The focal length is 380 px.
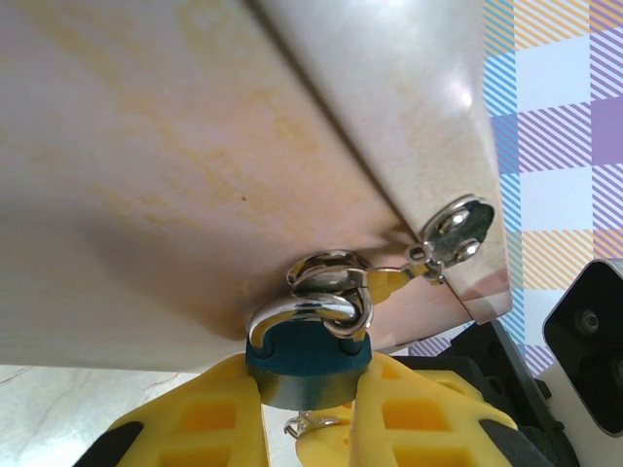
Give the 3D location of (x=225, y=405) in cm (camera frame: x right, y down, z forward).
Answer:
(-1.5, 3.1, 7.0)

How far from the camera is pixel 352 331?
0.071 m

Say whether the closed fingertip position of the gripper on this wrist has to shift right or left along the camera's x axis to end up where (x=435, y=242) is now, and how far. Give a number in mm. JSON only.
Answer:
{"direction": "right", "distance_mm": 22}

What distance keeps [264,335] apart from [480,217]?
0.046 metres

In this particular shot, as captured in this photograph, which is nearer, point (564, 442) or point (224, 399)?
point (224, 399)

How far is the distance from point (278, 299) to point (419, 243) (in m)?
0.028

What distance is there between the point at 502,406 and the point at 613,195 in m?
0.519

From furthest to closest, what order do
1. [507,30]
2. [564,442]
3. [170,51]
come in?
[507,30], [564,442], [170,51]

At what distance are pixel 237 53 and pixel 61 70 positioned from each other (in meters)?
0.016

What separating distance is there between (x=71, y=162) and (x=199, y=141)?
0.61 inches

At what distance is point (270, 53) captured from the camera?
0.119 ft

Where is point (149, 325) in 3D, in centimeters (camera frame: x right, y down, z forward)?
(-3.7, 2.2, 9.1)

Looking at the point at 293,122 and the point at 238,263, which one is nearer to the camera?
the point at 293,122

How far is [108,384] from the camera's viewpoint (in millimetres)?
165

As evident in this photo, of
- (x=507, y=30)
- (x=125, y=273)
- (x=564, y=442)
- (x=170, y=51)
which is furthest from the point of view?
(x=507, y=30)

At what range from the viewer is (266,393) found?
72 millimetres

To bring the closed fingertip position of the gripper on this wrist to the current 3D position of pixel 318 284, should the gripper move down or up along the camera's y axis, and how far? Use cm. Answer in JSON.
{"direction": "up", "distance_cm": 2.6}

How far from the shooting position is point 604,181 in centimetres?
51.5

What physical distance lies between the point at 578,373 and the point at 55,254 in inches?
6.01

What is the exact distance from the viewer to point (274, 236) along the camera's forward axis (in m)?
0.062

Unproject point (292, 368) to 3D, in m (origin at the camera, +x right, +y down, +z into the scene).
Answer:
(-0.003, 0.026, 0.075)

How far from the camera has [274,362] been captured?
76 mm

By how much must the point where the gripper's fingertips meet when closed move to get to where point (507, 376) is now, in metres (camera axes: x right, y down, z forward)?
(0.080, 0.022, 0.060)

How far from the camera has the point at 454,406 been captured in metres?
0.066

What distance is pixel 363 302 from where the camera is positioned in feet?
0.227

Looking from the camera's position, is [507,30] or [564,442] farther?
[507,30]

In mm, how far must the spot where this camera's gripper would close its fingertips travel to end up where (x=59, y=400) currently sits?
115
